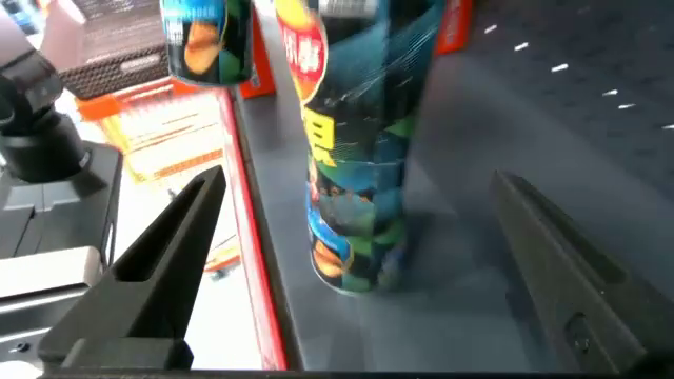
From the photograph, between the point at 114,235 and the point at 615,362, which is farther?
the point at 114,235

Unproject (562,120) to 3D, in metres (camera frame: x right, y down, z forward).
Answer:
(0.204, -0.062, 0.309)

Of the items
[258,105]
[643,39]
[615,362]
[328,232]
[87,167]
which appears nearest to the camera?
[615,362]

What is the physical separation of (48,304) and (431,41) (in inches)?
16.85

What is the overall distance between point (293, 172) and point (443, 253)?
0.145 m

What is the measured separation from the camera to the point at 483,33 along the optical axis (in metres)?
0.371

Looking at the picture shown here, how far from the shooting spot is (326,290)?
0.236 m

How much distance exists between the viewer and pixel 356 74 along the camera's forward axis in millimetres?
119

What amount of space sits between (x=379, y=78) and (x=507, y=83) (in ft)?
0.980

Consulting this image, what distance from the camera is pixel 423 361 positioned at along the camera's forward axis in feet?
0.664

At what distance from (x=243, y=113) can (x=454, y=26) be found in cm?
25.9

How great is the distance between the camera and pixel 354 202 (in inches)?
6.56

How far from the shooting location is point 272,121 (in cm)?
36.0

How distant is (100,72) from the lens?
68.6 cm

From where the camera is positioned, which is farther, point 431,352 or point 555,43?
point 555,43

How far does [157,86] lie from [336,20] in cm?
75.3

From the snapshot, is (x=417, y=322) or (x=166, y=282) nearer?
(x=166, y=282)

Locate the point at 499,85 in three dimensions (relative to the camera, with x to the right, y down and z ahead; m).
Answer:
(0.175, -0.112, 0.369)

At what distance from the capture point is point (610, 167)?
10.81 inches

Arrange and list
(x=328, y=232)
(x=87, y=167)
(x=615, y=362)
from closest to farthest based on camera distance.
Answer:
(x=615, y=362), (x=328, y=232), (x=87, y=167)

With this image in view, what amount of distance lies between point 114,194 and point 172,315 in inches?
18.57

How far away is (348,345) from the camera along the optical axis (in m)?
0.211

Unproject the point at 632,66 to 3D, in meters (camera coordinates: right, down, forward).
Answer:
(0.211, -0.088, 0.244)
